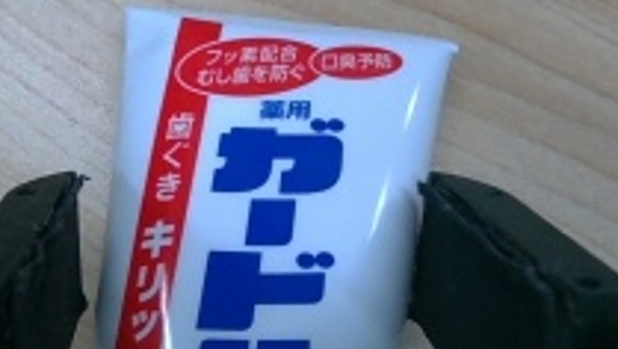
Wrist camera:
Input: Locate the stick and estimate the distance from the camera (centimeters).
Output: not found
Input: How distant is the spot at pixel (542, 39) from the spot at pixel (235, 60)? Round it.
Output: approximately 7 centimeters
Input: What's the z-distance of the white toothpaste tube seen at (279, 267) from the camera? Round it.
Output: approximately 9 centimeters
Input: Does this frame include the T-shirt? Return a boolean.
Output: false
